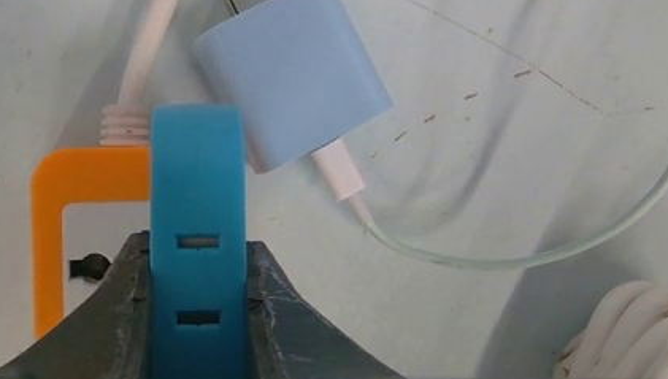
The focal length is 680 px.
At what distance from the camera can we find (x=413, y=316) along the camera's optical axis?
219 millimetres

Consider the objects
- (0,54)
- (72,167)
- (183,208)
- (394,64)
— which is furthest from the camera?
(394,64)

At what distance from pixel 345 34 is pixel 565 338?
0.402 ft

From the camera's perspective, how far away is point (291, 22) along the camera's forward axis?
18.3 cm

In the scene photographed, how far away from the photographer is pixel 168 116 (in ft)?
0.404

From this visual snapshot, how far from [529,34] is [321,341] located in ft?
0.535

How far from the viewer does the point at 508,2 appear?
0.736 feet

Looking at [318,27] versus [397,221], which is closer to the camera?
[318,27]

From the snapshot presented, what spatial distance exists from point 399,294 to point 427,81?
66 mm

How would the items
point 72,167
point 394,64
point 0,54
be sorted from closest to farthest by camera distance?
1. point 72,167
2. point 0,54
3. point 394,64

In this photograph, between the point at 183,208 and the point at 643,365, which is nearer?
the point at 183,208

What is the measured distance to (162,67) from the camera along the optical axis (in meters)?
0.196

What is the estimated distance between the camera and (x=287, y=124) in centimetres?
18.0

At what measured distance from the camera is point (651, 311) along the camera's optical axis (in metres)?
0.206

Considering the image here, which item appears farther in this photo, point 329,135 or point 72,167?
point 329,135

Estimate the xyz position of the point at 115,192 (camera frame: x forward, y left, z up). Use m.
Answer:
(0.162, 0.054, -0.001)

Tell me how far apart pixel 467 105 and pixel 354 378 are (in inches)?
6.07

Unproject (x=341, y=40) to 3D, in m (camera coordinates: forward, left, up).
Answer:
(0.185, -0.001, 0.040)

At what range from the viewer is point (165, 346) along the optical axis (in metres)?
0.108

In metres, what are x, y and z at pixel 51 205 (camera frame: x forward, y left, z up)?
(0.159, 0.069, -0.004)

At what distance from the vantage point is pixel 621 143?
23.6 cm

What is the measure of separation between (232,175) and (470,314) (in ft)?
0.416

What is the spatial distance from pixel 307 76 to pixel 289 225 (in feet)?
0.158
